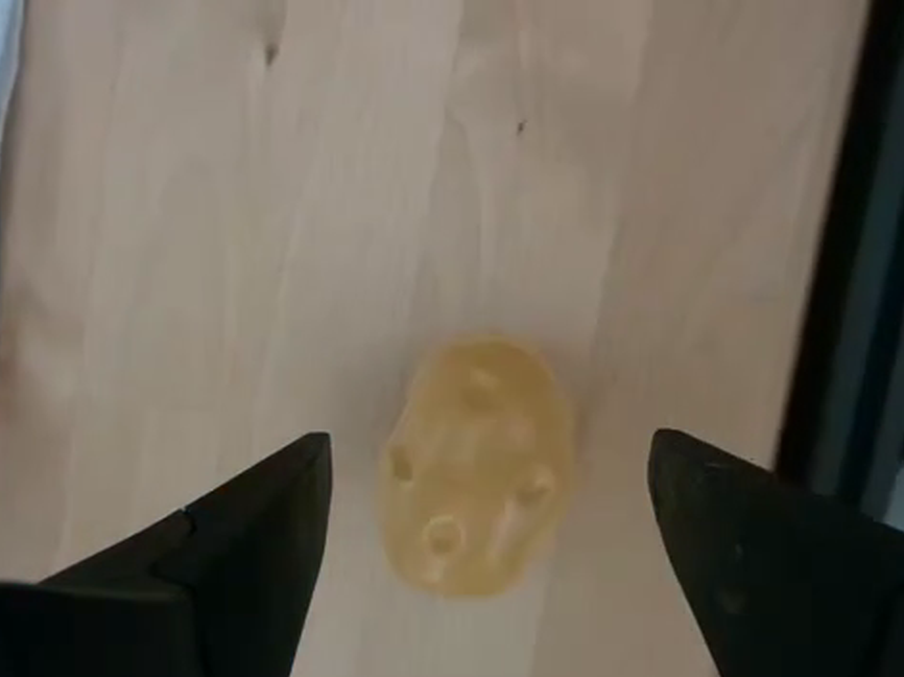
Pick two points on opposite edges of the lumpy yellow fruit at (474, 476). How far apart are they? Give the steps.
Physical size ≈ 5.6 cm
Opposite edges: (428, 589), (528, 349)
Apparent size = √((528 - 428)² + (589 - 349)²) = 260 px
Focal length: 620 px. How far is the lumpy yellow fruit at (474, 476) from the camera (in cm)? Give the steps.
Depth = focal length × physical size / apparent size = 620 × 5.6 / 260 = 13.4 cm
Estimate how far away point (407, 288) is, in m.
0.16
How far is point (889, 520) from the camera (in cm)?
14.2
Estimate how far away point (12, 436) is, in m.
0.17
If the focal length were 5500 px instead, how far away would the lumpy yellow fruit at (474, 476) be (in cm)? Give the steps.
Depth = focal length × physical size / apparent size = 5500 × 5.6 / 260 = 118.5 cm
